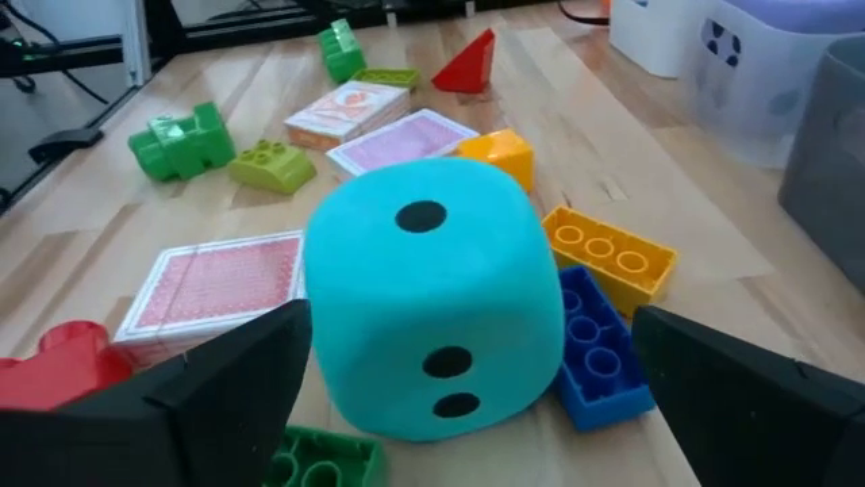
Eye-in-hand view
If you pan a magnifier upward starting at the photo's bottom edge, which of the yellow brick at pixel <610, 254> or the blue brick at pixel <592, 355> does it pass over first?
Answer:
The blue brick
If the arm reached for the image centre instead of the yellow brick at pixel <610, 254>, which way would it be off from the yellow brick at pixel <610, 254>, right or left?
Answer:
Left
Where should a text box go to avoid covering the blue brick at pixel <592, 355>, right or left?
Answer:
Left
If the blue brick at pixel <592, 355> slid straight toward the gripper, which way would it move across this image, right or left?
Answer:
Left
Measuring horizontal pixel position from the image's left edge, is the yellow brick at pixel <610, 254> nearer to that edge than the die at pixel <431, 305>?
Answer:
No
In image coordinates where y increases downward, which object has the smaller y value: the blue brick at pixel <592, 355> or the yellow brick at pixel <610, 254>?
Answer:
The yellow brick
